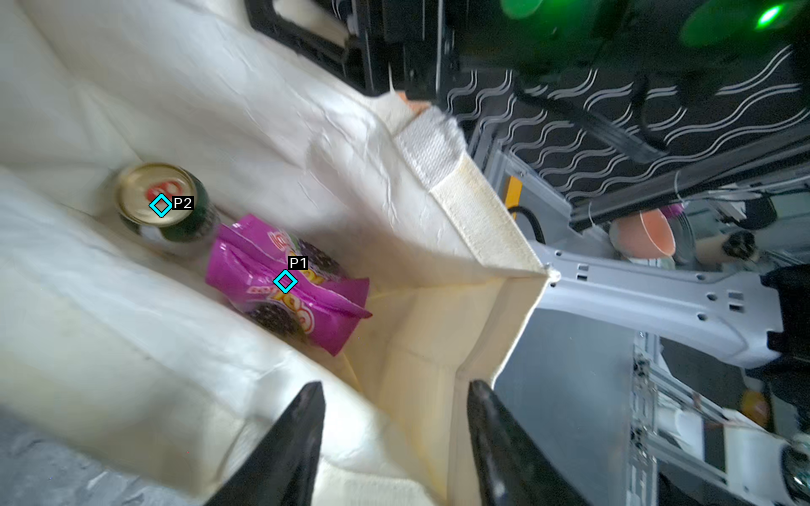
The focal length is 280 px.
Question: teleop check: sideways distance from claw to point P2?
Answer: left: 0.196 m

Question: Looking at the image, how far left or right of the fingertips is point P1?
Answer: left: 0.089 m

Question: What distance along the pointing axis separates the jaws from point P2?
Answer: approx. 0.165 m

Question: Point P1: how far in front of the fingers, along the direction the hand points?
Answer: approx. 0.130 m

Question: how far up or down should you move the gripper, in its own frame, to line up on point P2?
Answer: up: 0.003 m

